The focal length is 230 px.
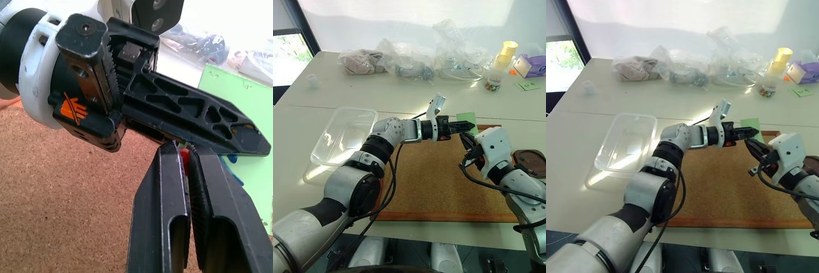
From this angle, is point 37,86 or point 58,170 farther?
point 58,170

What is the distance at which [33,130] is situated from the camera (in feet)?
0.774

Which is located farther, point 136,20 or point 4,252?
point 4,252

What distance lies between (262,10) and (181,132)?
0.413 metres

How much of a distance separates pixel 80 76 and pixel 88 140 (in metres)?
0.041

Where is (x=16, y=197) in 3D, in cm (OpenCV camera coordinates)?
(-9.5, 4.9, 18.1)

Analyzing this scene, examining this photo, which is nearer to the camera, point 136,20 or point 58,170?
point 136,20

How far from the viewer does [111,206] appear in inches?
7.34

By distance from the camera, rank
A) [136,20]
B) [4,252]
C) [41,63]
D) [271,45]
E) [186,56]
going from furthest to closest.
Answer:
1. [186,56]
2. [271,45]
3. [4,252]
4. [136,20]
5. [41,63]

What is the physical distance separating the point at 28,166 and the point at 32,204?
0.132 ft

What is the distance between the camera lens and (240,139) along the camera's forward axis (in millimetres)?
106

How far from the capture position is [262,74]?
1.295 ft

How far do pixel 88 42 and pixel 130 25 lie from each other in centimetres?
4.5

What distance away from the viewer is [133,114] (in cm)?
10.6

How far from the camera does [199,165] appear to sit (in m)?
0.073

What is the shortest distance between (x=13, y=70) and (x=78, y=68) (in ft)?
0.143

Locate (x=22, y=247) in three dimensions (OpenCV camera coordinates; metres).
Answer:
(-0.079, 0.076, 0.156)

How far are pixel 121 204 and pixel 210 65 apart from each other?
0.129 m

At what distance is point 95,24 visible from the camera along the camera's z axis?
0.248 ft

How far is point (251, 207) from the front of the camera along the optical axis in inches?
2.37

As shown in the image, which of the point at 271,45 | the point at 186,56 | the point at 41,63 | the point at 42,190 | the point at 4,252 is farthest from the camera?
the point at 186,56

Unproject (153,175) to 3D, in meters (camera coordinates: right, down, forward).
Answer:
(0.006, 0.013, 0.075)

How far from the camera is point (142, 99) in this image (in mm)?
104
